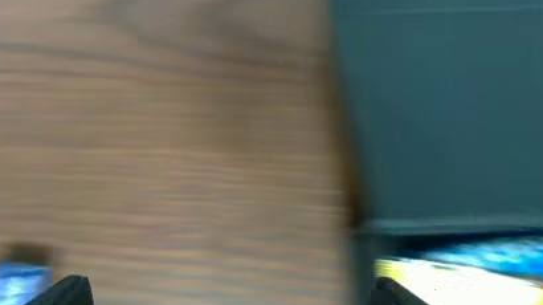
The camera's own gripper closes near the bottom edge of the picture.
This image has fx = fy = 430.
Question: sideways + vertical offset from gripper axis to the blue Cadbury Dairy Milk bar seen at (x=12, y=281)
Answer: left 13.8 cm, down 12.8 cm

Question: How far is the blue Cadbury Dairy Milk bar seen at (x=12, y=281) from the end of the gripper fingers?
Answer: about 23.4 cm

